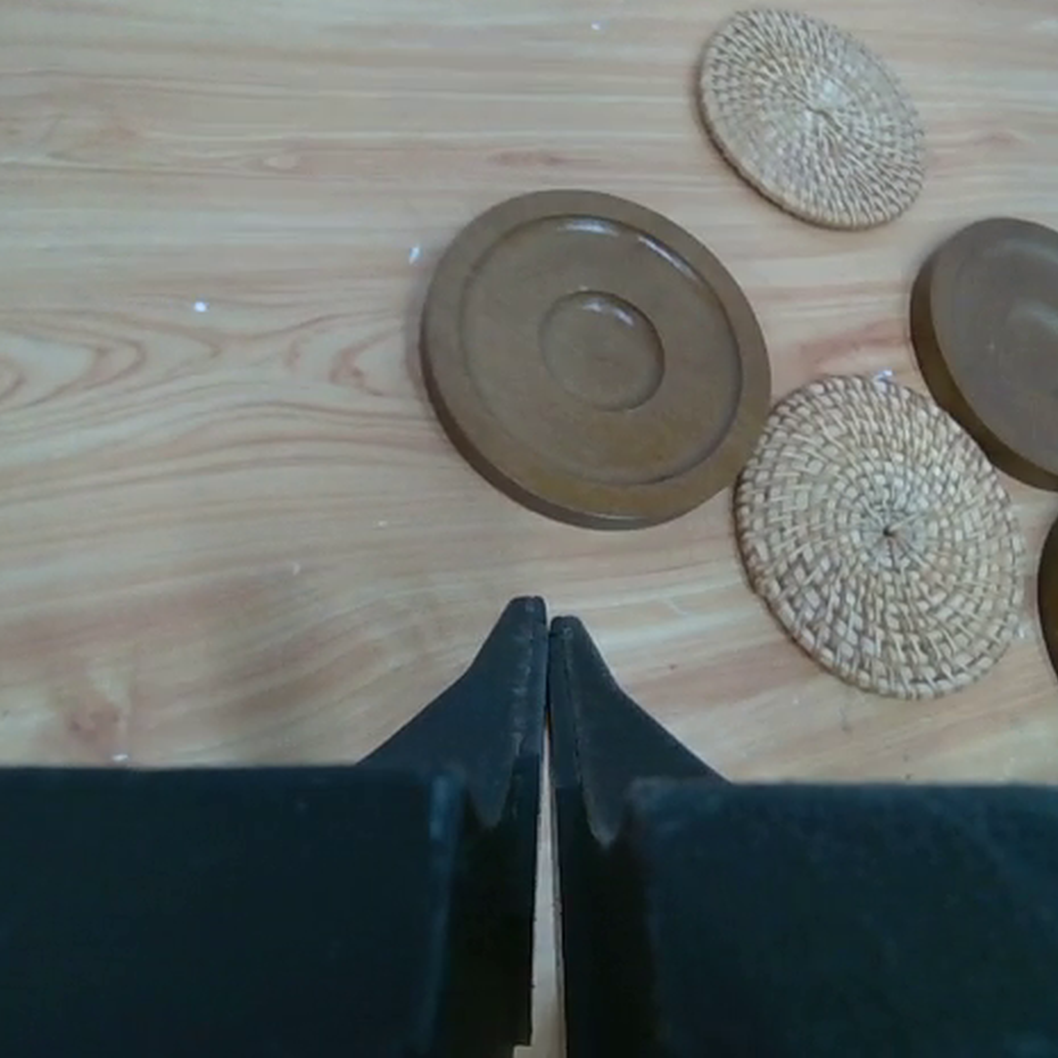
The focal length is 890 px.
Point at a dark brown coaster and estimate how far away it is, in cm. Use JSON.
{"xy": [1034, 346], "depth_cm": 32.7}
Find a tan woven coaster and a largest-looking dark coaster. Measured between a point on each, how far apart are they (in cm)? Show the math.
Tan woven coaster: at (872, 513), depth ≈ 28.7 cm
Largest-looking dark coaster: at (594, 362), depth ≈ 27.0 cm
Difference in the image plane ≈ 10.1 cm
Depth difference = 28.7 - 27.0 = 1.7 cm
Distance = sqrt(difference in the image plane^2 + depth difference^2) = sqrt(10.1^2 + 1.7^2) = 10.2 cm
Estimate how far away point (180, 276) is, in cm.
24.3
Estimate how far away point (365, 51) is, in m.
0.286
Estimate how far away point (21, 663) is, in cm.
20.2
